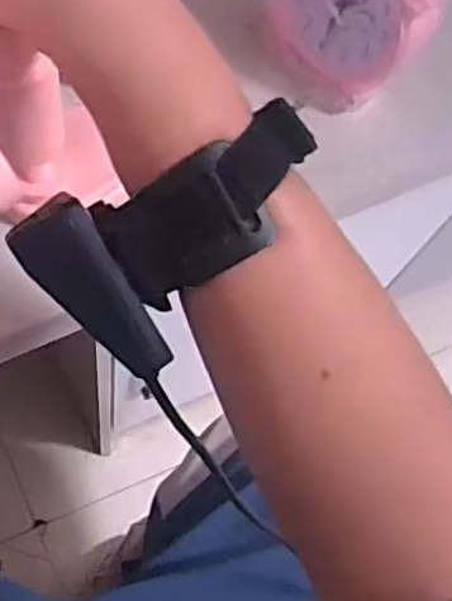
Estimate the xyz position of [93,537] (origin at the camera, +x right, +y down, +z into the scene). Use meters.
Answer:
(-0.203, 0.365, 1.056)

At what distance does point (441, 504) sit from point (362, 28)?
28.6cm

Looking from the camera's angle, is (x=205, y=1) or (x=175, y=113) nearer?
(x=175, y=113)

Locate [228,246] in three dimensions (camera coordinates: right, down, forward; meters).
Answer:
(0.000, -0.016, 0.233)

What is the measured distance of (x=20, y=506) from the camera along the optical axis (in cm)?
101.3

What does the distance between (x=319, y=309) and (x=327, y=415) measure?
0.035 metres

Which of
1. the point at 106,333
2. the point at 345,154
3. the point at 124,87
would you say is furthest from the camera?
the point at 345,154

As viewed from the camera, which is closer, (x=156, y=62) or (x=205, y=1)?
(x=156, y=62)

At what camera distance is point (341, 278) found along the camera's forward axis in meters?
0.249

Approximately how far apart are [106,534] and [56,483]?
0.115 meters

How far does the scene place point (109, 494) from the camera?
1.065 m

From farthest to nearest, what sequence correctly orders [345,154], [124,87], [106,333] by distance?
1. [345,154]
2. [106,333]
3. [124,87]

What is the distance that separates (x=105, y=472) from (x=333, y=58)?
76.6cm

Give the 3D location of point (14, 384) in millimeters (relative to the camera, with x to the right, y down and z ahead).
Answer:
(-305, 120, 1002)

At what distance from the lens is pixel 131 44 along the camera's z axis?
225 mm

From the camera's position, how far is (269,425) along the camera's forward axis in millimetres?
253

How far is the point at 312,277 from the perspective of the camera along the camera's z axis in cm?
24.3

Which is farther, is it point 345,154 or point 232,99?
point 345,154

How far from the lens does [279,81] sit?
48.0 centimetres

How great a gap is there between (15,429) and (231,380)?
0.827m

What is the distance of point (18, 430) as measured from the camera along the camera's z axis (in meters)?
1.011

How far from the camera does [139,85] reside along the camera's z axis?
0.739 feet

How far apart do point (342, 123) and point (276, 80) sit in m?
0.049
